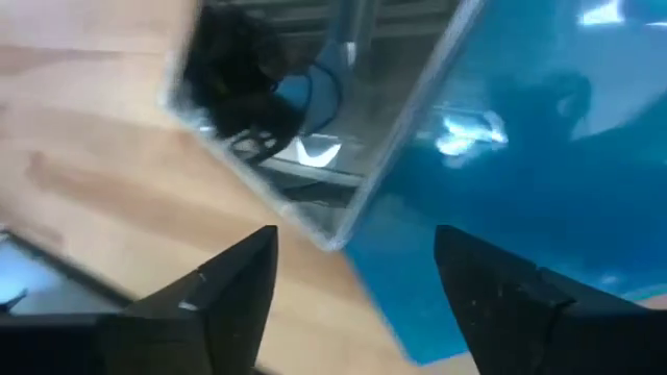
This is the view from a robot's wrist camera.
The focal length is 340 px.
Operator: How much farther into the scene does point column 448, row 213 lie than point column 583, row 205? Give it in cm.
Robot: Point column 448, row 213 is 2.5cm farther back.
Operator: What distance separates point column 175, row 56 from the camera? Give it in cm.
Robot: I'd estimate 21.9cm.
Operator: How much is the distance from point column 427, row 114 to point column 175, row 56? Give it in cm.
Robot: It comes to 17.1cm.
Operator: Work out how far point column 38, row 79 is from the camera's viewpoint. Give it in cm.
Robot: About 32.0cm from the camera.
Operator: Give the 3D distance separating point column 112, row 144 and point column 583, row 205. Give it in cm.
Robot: Straight line: 31.3cm.
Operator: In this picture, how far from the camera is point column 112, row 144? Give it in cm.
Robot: Estimated at 27.4cm.
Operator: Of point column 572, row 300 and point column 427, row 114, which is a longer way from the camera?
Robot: Point column 427, row 114 is the farther one.
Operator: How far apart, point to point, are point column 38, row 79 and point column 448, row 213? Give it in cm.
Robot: Somewhere around 39.1cm.
